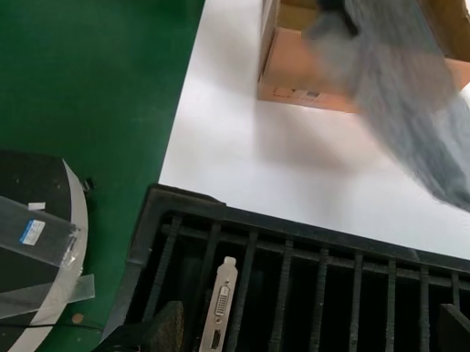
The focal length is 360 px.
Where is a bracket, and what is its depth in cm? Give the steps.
Pixel: (218, 313)
Edge pixels: (207, 313), (228, 318)
Span in pixels = sqrt((228 - 207)^2 + (318 - 313)^2) = 22 px
Actual span: about 2.1 cm
Depth = focal length * actual span / span in pixels = 360 * 2.1 / 22 = 34.4 cm
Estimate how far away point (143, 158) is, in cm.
123.5
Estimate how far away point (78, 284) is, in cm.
85.4
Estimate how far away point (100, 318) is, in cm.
100.3
